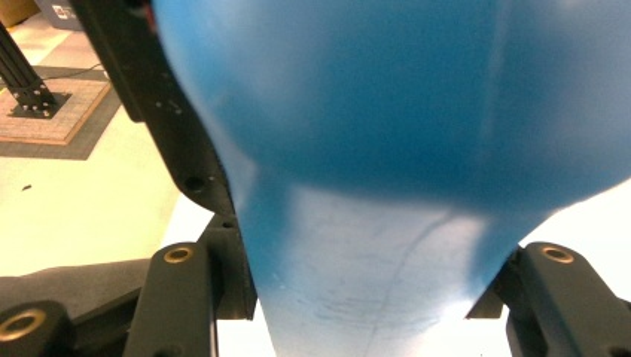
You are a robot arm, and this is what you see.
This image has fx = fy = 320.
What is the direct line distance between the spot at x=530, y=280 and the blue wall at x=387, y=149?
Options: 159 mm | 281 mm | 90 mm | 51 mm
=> 51 mm
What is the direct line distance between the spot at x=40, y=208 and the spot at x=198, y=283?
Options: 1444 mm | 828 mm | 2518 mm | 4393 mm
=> 1444 mm
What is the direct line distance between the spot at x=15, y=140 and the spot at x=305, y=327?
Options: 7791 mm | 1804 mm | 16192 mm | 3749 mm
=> 1804 mm
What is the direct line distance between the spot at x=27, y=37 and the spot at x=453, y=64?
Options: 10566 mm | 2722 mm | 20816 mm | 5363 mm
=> 2722 mm
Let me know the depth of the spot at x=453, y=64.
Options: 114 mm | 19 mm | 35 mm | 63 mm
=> 35 mm
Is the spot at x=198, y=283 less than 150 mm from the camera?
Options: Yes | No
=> Yes
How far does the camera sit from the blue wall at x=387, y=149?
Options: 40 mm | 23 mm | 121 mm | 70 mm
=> 40 mm
